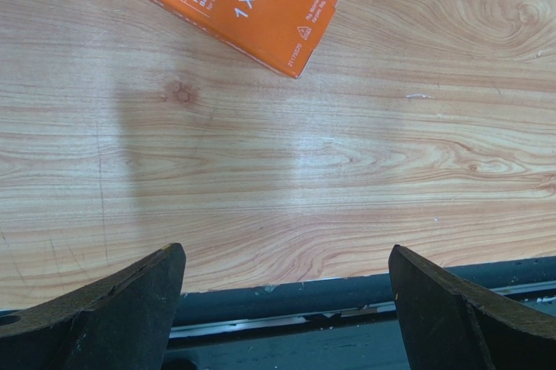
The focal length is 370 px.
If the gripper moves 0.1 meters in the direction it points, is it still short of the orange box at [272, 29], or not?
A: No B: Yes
A
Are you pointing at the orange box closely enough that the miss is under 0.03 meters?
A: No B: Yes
A
